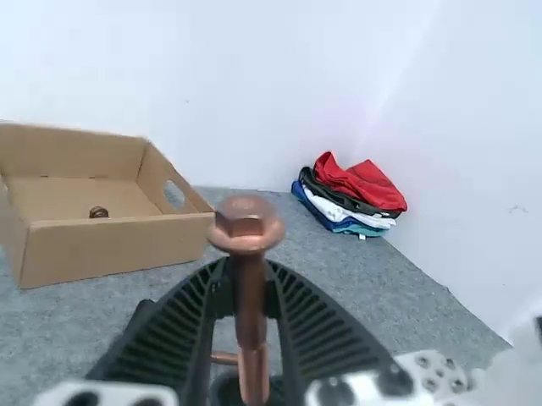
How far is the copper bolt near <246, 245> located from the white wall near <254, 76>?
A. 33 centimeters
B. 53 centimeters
B
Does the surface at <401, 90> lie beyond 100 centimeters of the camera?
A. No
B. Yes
A
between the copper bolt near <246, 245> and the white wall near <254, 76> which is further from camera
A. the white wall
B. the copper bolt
A
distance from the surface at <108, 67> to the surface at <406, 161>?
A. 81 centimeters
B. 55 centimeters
B
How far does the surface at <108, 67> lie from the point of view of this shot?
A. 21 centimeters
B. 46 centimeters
B
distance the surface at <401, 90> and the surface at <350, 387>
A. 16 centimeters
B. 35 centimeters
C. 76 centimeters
C
